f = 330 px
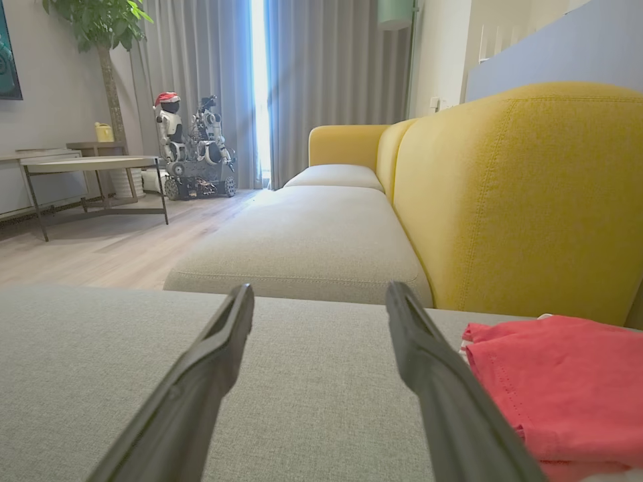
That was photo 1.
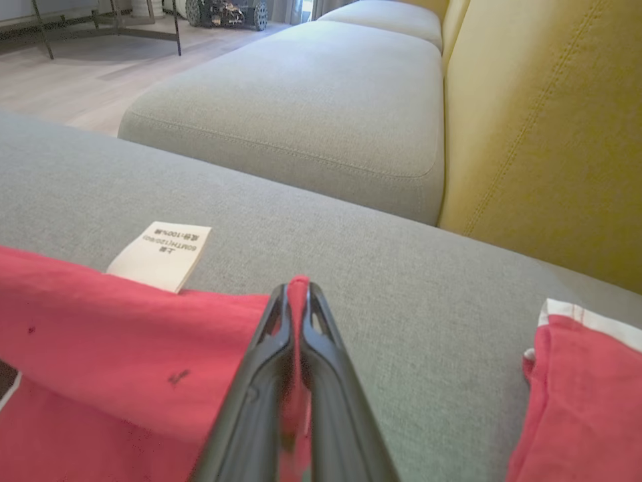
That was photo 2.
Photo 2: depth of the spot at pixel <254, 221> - 28 cm
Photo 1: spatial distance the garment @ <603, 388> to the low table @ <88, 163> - 237 cm
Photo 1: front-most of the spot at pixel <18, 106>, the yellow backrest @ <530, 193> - The yellow backrest @ <530, 193>
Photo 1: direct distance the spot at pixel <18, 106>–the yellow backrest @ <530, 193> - 310 cm
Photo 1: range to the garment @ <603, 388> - 21 cm
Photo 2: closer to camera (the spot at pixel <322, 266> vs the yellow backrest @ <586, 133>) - The spot at pixel <322, 266>
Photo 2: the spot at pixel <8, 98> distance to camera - 131 cm
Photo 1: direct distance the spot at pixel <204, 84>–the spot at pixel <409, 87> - 214 cm
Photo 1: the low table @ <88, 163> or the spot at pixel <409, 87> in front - The low table @ <88, 163>
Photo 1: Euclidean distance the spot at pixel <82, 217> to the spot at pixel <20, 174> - 44 cm
